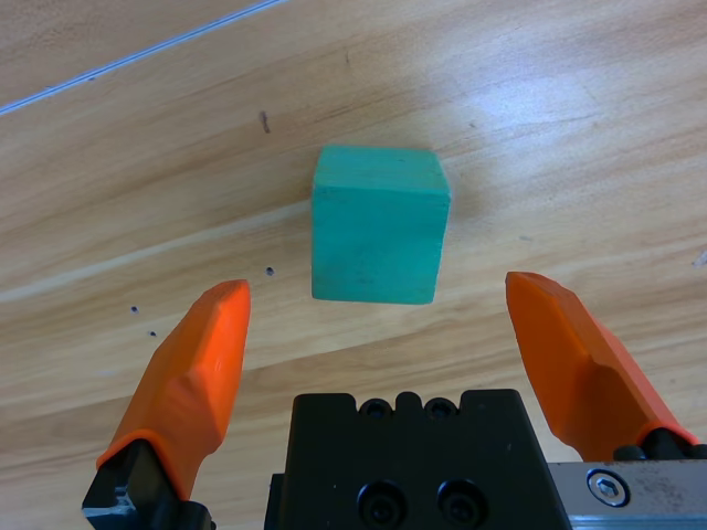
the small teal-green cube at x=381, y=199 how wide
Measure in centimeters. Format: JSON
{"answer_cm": 3.9}
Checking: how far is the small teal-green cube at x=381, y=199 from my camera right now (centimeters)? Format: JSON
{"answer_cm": 12.5}
